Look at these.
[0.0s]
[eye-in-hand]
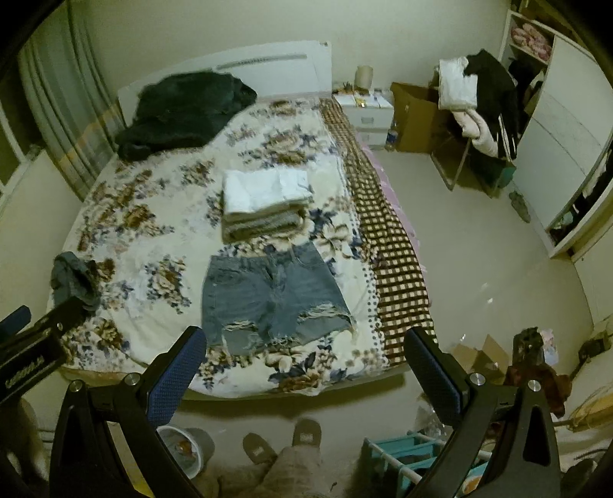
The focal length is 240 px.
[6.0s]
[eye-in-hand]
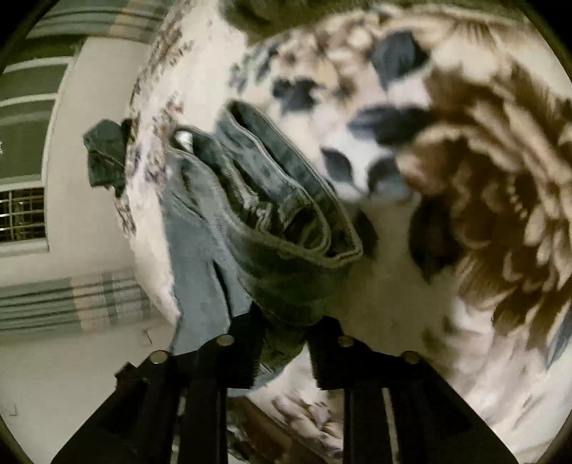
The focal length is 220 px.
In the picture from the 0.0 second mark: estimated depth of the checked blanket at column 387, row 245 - 82.1 cm
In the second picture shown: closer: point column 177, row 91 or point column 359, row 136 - point column 359, row 136
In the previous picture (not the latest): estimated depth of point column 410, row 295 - 73.8 cm
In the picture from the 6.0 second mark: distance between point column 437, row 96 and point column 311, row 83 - 9.6 cm
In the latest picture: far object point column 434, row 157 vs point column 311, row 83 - point column 311, row 83
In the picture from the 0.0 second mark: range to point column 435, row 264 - 138.9 cm
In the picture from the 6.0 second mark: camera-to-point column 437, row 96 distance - 8.5 cm
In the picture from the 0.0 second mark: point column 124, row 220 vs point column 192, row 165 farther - point column 192, row 165
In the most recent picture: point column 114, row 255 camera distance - 122.2 cm
